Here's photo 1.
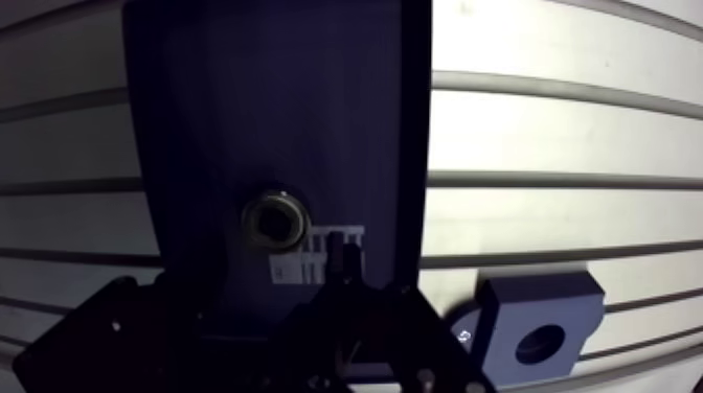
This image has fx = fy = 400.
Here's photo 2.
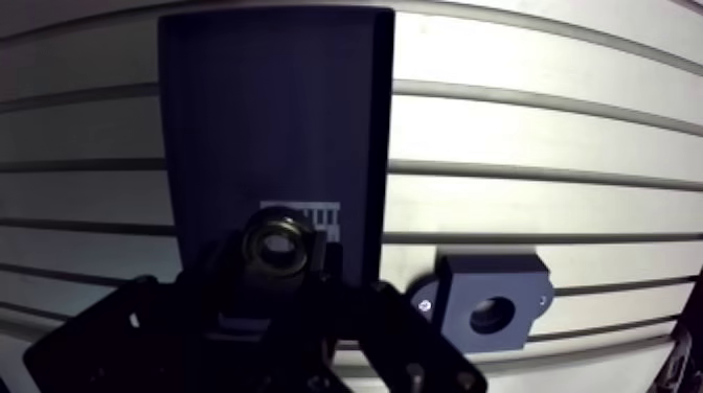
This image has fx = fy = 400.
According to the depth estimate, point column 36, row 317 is 30 cm from the camera.
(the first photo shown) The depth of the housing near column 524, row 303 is 20 cm.
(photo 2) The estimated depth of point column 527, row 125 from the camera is 24 cm.
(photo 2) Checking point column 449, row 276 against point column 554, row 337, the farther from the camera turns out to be point column 554, row 337.
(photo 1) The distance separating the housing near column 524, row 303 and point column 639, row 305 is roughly 14 cm.
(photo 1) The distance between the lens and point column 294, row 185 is 19 cm.
